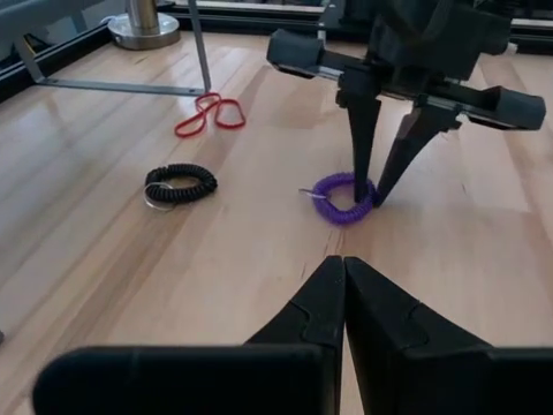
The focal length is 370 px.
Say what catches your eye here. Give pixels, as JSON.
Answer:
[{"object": "black coiled band", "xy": [182, 186]}]

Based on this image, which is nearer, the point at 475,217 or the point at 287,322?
the point at 287,322

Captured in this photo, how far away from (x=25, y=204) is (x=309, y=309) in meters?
0.296

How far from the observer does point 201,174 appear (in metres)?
0.298

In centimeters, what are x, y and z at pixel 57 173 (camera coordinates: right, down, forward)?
(-18.1, -2.8, 32.5)

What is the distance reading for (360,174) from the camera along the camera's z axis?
0.262m

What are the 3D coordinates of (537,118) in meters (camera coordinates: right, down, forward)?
(0.163, -0.056, 0.218)

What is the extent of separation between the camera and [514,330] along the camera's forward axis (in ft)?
0.623

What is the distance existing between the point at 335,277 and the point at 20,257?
24.4 centimetres

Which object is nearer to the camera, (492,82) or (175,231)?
(175,231)

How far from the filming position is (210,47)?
54.7 cm

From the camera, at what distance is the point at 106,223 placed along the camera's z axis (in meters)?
0.274

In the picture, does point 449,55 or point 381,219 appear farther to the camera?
point 381,219

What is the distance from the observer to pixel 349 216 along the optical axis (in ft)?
0.855

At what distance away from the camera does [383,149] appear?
329 mm

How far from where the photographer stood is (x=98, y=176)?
12.52 inches

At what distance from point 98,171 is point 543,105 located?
13.09 inches

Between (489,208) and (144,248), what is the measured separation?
0.808 feet
